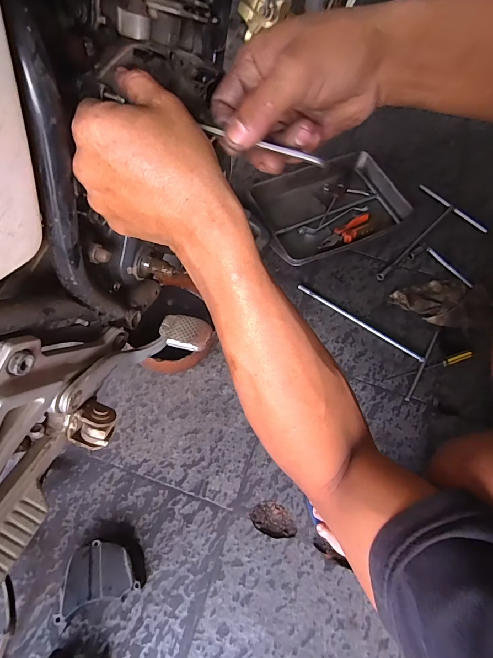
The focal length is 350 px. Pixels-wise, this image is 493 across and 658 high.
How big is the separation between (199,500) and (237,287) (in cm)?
47.5

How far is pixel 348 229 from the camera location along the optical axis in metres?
0.789

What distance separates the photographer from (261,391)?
260 mm

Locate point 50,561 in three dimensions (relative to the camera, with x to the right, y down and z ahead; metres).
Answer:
(-0.301, 0.357, 0.540)

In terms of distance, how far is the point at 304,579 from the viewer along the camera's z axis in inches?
21.58

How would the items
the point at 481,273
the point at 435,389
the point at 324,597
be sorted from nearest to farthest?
the point at 324,597 → the point at 435,389 → the point at 481,273

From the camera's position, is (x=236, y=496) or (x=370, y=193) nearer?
(x=236, y=496)

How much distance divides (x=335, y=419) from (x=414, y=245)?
0.679 metres

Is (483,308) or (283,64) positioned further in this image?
(483,308)

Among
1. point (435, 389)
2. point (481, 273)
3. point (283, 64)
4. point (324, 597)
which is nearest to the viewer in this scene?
point (283, 64)

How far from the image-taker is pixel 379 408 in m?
0.661

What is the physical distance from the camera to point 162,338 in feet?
1.245

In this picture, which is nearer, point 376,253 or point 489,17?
point 489,17

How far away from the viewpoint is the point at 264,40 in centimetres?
23.2

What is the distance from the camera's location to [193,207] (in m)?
0.223

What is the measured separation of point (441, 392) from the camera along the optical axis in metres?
0.678

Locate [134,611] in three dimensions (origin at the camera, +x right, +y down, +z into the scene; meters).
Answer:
(-0.167, 0.419, 0.521)

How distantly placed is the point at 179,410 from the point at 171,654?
34.7cm

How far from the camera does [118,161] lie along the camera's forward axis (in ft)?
0.700

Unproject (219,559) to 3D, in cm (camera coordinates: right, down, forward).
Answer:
(-4.3, 36.3, 55.3)

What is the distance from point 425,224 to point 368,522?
2.581 feet

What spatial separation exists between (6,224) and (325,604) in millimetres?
639

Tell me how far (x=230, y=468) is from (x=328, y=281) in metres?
0.431
